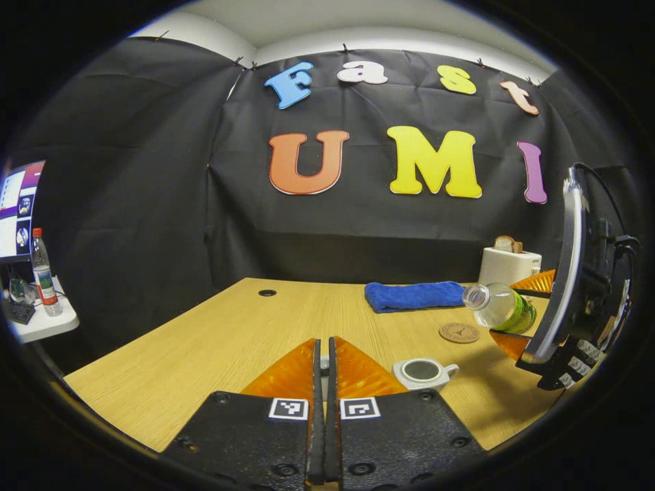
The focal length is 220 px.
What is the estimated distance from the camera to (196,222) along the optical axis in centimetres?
72.1

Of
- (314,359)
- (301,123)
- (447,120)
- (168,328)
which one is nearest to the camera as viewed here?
(314,359)

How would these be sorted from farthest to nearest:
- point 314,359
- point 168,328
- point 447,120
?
1. point 447,120
2. point 168,328
3. point 314,359

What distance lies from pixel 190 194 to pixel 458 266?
1011 mm

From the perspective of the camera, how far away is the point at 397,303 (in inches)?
18.98

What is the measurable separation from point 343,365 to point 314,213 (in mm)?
661

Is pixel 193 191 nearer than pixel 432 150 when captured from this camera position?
No

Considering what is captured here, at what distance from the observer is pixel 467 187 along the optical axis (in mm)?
615

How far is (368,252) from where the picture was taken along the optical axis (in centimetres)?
69.9

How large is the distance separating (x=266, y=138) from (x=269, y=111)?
0.171 meters

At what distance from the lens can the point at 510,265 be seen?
0.452m

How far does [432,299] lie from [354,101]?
0.863 metres

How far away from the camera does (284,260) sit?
76.1cm

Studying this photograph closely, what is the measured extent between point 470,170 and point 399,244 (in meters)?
0.407

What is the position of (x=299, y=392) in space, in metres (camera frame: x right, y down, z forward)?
(-0.012, 0.076, 0.077)

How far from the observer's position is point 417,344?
0.327 m

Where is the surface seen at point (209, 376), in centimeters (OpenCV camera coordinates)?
(-15.5, 19.7, 20.7)

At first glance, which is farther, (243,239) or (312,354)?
(243,239)

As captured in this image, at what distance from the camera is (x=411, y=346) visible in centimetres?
32.1

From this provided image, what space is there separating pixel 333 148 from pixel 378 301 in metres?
0.610

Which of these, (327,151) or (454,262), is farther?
(327,151)

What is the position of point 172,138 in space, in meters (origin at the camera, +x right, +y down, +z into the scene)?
(-0.574, -0.460, 0.569)

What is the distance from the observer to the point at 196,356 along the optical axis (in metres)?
0.247
